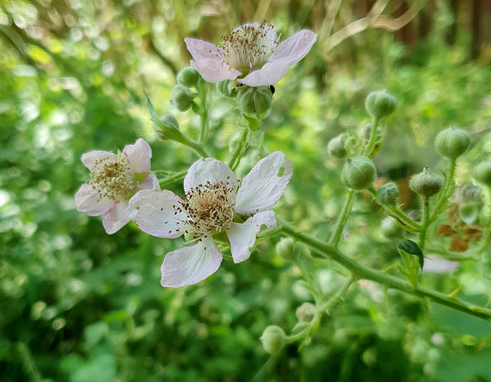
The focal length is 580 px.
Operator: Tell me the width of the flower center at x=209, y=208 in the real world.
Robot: 1.1 centimetres
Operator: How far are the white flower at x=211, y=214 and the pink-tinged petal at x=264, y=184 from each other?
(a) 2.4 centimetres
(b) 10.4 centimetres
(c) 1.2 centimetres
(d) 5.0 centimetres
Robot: c
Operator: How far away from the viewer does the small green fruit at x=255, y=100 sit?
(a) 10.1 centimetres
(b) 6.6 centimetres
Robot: a
